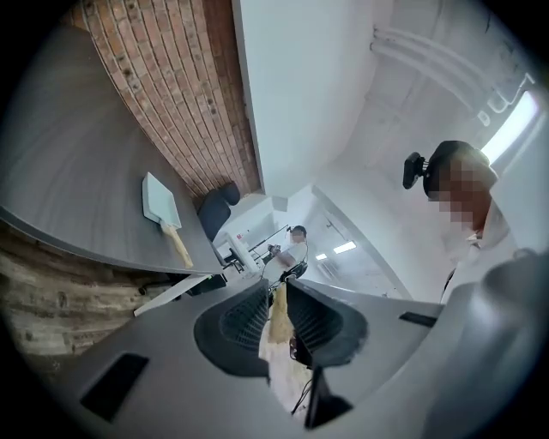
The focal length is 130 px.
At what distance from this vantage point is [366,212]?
1.680 meters

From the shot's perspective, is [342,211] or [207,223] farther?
[342,211]

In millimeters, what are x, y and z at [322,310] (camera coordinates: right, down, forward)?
(28, 58, 67)

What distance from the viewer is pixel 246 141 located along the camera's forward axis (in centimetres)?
100.7

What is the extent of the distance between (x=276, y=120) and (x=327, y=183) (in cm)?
127.8

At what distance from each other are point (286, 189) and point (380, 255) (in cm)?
157.9

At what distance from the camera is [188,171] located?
2.889 ft

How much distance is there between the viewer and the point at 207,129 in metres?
0.732

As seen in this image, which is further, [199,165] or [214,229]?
[214,229]

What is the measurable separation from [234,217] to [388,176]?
248.0cm

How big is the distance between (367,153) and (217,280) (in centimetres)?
271.1

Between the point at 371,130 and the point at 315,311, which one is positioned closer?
the point at 315,311

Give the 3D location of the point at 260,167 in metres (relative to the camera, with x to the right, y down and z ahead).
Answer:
(-0.158, -0.492, 1.230)

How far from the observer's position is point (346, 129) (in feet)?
5.100

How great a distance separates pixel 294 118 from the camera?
94.1 centimetres

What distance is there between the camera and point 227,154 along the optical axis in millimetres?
1007

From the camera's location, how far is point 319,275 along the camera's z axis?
511.7 cm
